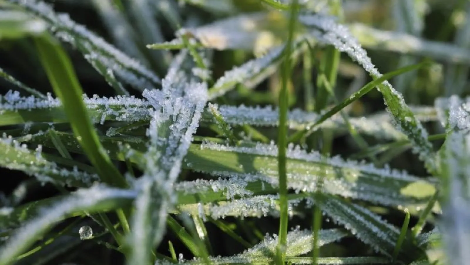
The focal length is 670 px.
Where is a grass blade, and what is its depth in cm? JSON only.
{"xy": [75, 107], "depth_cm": 9.4}
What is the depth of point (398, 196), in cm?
12.1
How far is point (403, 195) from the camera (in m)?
0.121
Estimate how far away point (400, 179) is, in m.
0.122
